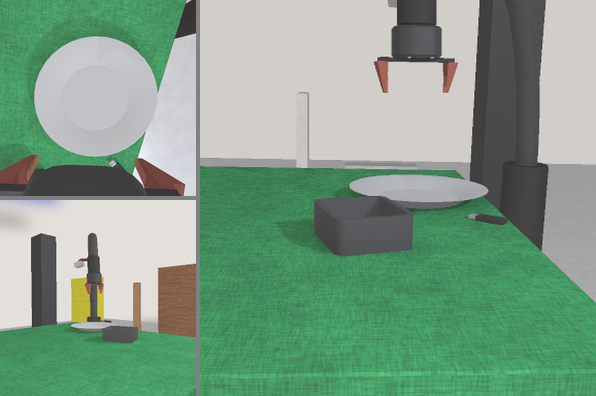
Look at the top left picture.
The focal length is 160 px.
Please tell me the depth of the plate at (95, 96) as seen from the camera.
Approximately 11.7 inches
Report the point-to-point distance between the spot at (163, 13) and the plate at (95, 96).
Approximately 7.1 inches
Nearer to camera: the spot at (80, 2), or the spot at (189, 126)?
The spot at (80, 2)
Say the depth of the spot at (28, 85).
Approximately 11.4 inches
